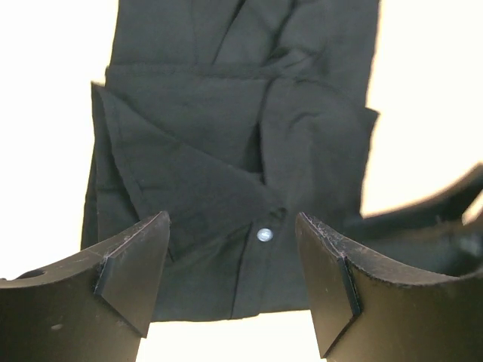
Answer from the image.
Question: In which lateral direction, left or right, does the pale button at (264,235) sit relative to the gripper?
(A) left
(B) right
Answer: (B)

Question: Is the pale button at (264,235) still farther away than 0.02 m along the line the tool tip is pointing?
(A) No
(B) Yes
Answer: (B)

